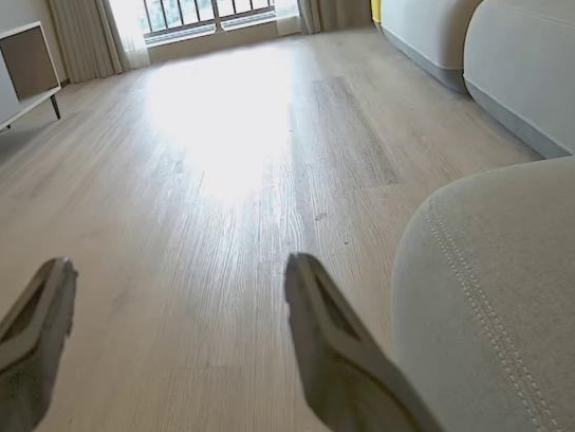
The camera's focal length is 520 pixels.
Guess how far point (98, 33) is from the lens.
[1] 3369 mm [2] 4890 mm

[1] 3369 mm

What's the camera's distance to point (77, 391)?
[1] 411 mm [2] 838 mm

[2] 838 mm

Is it point (93, 300) or point (193, 110) that's farther from the camera?
[1] point (93, 300) [2] point (193, 110)

[2] point (193, 110)

